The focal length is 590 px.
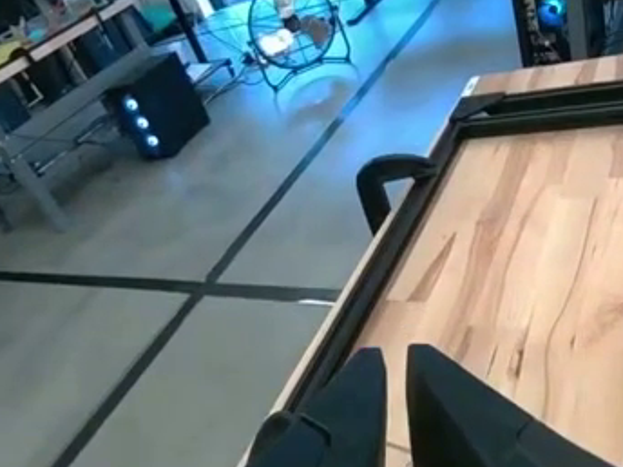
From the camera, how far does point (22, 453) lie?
194.9 cm

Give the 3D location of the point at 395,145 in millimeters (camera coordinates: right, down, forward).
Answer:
(400, -410, 2777)

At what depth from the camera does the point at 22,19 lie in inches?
147.88

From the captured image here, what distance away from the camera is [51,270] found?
3.058 m

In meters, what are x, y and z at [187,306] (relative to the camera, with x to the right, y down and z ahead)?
(-0.484, 0.291, 2.323)

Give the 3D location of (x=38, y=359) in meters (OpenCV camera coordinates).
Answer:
(-1.103, 0.514, 2.408)

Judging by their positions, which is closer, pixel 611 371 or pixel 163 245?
pixel 611 371

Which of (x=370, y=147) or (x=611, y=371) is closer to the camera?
(x=611, y=371)

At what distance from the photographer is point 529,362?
0.432 m

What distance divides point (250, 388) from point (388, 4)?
151.18 inches

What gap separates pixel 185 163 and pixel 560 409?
3.405 m

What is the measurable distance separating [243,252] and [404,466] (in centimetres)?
214.3

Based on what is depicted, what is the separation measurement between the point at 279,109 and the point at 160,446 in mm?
2500

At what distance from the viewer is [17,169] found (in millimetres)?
3295

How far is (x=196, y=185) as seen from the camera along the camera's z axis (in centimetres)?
327.7

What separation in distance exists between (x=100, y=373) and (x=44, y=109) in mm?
2006

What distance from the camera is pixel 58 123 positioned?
356.0 centimetres

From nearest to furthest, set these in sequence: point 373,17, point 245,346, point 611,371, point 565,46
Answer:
point 611,371 → point 245,346 → point 565,46 → point 373,17

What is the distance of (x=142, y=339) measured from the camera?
88.58 inches

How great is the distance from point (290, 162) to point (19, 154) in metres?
1.500

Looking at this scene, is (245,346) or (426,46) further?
(426,46)

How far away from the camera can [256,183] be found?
9.889 ft

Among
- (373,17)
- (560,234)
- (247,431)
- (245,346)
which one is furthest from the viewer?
(373,17)
